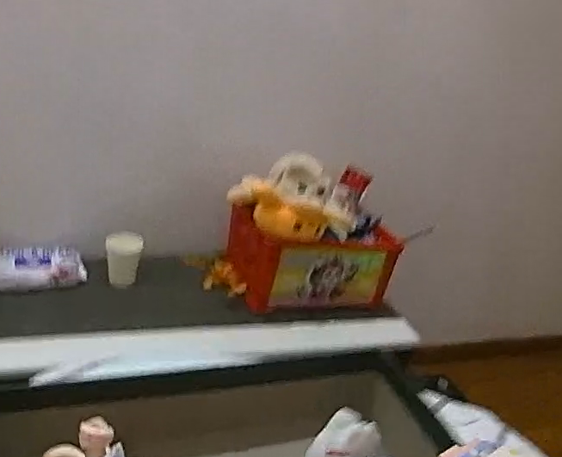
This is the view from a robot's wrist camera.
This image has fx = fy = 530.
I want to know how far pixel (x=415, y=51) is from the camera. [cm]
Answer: Roughly 124.0 cm from the viewpoint.
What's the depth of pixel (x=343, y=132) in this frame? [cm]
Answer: That's 125.8 cm.
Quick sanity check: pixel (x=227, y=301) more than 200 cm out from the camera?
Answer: no
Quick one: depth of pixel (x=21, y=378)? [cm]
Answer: Its depth is about 74.3 cm.
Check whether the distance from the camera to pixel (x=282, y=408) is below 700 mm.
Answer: yes
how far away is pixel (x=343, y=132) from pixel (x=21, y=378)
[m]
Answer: Around 0.892 m.
